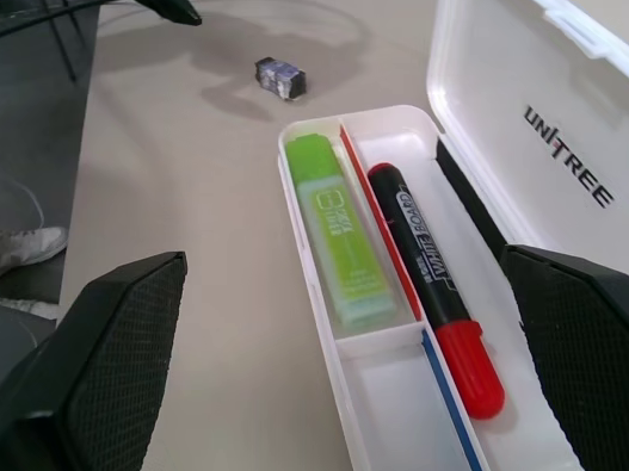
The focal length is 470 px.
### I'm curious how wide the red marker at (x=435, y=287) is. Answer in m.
0.015m

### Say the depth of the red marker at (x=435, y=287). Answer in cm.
18.6cm

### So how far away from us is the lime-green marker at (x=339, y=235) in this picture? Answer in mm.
209mm

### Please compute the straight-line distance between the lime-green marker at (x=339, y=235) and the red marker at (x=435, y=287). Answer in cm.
4.8cm

